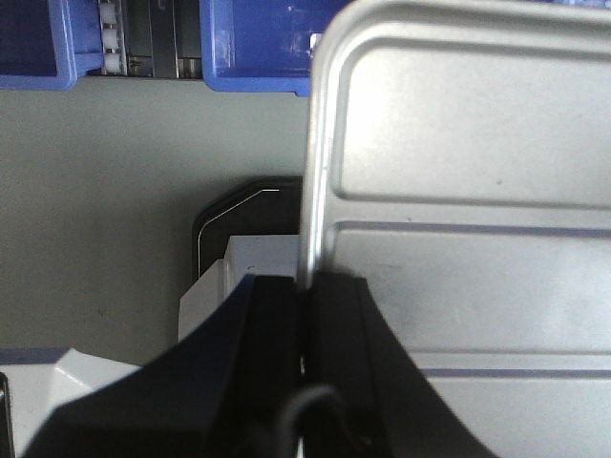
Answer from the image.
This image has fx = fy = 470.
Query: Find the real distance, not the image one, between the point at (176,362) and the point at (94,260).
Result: Close to 87.6 cm.
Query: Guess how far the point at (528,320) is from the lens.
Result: Estimated at 14.5 cm.
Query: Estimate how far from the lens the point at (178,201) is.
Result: Roughly 97.4 cm from the viewpoint.
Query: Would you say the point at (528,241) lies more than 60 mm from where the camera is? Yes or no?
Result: yes
